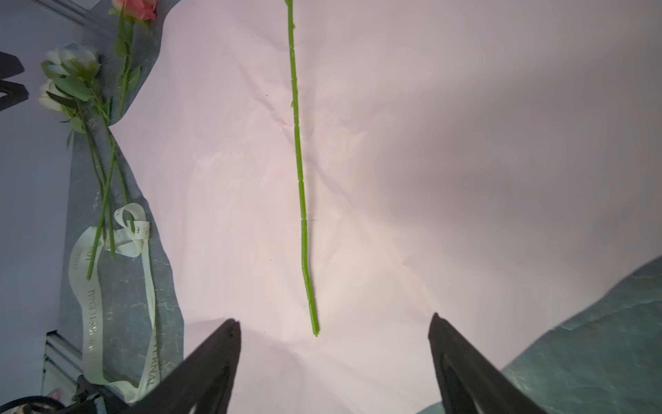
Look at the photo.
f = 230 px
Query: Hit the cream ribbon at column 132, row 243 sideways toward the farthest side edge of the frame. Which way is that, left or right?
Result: Right.
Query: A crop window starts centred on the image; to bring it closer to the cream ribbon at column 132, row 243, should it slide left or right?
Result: Left.
